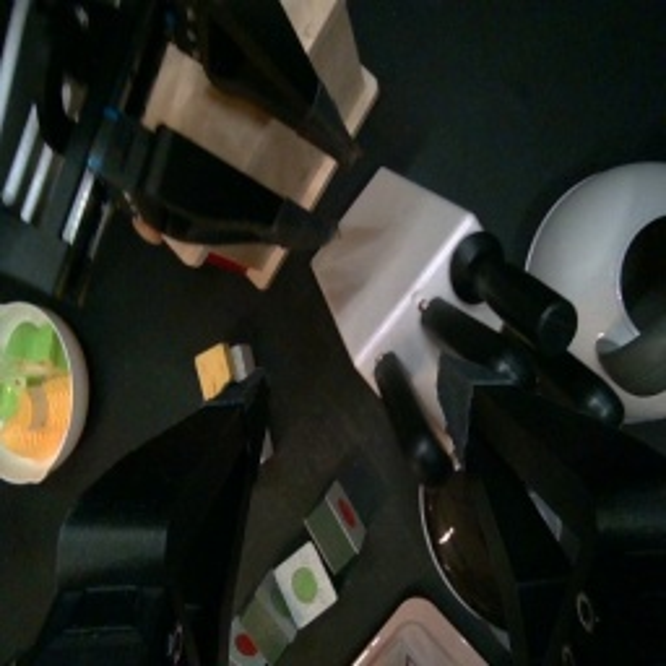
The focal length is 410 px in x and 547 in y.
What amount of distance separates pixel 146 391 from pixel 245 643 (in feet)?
0.591

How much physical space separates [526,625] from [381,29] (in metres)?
0.334

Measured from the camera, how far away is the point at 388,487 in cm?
30.7

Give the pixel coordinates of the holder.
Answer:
(334, 71)

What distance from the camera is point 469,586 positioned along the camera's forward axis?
9.27 inches

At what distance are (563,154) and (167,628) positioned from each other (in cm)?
32.1

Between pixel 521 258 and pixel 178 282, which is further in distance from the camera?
pixel 178 282

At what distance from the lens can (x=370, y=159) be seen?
32.7 cm

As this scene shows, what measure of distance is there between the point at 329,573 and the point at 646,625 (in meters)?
0.261

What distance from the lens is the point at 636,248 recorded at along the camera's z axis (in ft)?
0.734

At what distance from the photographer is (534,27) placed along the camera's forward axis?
0.299m

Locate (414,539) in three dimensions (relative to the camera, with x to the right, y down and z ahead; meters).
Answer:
(0.061, 0.114, 0.300)

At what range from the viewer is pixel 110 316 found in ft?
1.248

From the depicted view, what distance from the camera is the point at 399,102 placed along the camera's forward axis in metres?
0.323

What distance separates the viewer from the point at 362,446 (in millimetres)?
313

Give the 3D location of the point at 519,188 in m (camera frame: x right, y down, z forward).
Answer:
(0.136, -0.079, 0.295)

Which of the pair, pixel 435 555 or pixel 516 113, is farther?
pixel 516 113

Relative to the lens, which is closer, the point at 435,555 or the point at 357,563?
the point at 435,555
